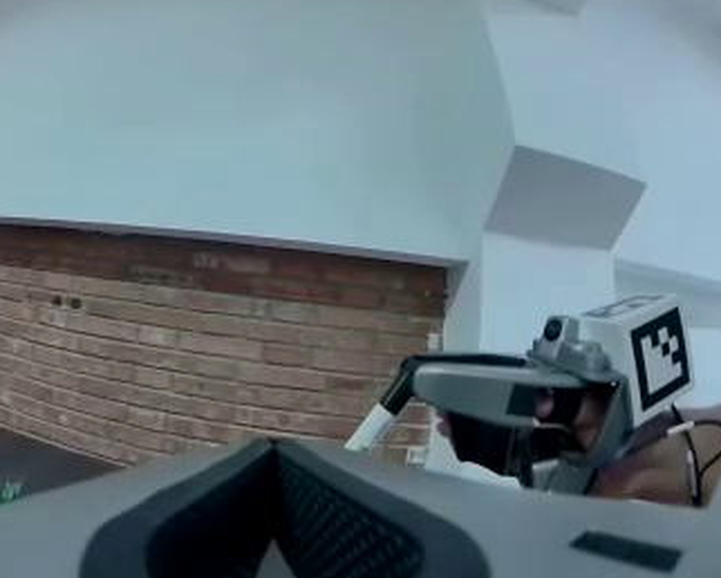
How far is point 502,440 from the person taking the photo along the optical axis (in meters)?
0.251

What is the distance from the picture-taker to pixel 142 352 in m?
0.788

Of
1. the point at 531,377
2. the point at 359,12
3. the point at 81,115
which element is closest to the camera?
the point at 531,377

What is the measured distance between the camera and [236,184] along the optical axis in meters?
0.750

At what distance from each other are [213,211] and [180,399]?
0.516 m

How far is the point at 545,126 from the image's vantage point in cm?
68.5

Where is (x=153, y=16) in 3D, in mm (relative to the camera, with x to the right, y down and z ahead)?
(-611, -893, 757)

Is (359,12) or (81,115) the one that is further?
(359,12)

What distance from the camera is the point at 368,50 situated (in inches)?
34.19

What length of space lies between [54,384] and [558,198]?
1434 millimetres

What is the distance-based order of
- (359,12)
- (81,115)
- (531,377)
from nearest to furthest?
1. (531,377)
2. (81,115)
3. (359,12)

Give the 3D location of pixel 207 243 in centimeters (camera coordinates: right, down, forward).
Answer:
(-41.5, -12.6, 85.2)

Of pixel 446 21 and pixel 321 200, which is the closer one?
pixel 321 200

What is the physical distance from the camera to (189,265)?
2.745 ft

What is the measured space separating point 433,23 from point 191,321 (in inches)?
46.23

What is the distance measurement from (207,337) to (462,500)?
871 mm

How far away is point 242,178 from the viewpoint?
0.755m

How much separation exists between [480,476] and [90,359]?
3.443ft

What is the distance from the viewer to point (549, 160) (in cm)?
68.7

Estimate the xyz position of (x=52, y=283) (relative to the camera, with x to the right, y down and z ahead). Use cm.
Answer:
(-90.9, -0.7, 74.3)

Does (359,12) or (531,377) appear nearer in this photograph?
(531,377)

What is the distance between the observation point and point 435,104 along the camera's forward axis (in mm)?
882

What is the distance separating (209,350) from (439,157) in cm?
79.0
